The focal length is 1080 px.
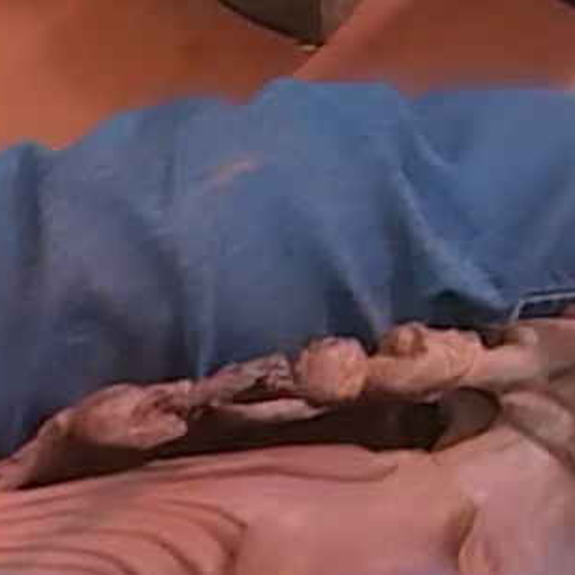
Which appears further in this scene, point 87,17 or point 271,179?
point 87,17

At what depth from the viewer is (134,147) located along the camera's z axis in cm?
36.1

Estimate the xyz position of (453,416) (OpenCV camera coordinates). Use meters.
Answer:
(0.058, 0.044, 0.389)

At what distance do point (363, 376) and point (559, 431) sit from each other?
0.066 meters

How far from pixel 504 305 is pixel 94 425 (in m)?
0.162

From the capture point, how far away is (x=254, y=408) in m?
0.365

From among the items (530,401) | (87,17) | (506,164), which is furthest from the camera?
(87,17)

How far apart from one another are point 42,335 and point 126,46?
29.6 cm

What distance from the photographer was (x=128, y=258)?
0.348m

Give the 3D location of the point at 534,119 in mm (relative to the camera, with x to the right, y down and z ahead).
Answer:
(99, -67, 428)

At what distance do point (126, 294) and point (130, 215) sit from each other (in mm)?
26

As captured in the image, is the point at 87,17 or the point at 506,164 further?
the point at 87,17

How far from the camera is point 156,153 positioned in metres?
0.359

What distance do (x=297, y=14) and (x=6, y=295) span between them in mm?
276

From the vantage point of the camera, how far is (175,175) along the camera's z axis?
0.356 metres

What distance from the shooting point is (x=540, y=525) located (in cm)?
33.5

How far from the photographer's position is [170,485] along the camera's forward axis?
30.2 cm

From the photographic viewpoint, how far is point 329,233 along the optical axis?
370mm

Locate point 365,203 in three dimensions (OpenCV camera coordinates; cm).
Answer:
(2.7, -3.0, 37.7)

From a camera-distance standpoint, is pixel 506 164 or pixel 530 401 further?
pixel 506 164

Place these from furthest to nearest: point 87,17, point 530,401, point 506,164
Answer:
point 87,17, point 506,164, point 530,401

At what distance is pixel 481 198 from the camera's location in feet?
1.322

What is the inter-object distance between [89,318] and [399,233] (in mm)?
111
